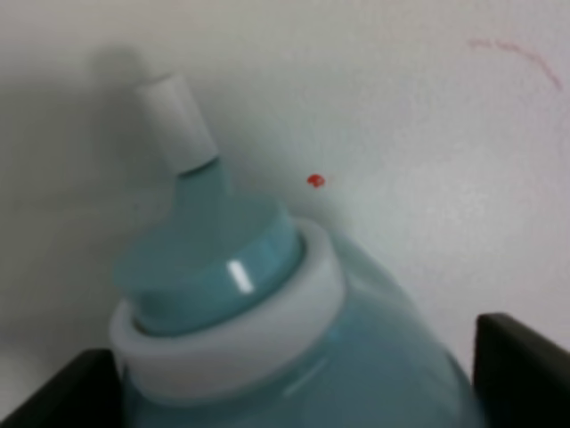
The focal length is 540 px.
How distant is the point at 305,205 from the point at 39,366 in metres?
0.08

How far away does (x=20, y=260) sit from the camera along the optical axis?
0.14 meters

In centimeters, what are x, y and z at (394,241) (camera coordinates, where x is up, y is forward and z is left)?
(-0.6, 14.6, -2.8)

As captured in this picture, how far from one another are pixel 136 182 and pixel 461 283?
93mm

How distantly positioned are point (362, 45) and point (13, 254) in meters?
0.10

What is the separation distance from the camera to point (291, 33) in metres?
0.13

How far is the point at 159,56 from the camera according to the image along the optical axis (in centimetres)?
12.5

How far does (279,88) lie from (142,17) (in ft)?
0.11

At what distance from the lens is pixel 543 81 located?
0.14 m

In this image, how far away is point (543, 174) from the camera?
0.15 metres

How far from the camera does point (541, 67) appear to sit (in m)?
0.14

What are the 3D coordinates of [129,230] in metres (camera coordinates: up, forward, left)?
(-0.003, 0.139, 0.041)

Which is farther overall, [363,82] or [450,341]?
[450,341]

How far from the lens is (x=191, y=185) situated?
0.442 ft

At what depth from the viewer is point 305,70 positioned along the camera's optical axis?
0.422 ft

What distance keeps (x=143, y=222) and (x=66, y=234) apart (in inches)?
0.79

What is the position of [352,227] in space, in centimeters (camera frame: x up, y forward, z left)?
(-0.3, 14.2, -1.6)

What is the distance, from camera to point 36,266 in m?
0.14

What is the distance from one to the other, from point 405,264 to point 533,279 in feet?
0.13
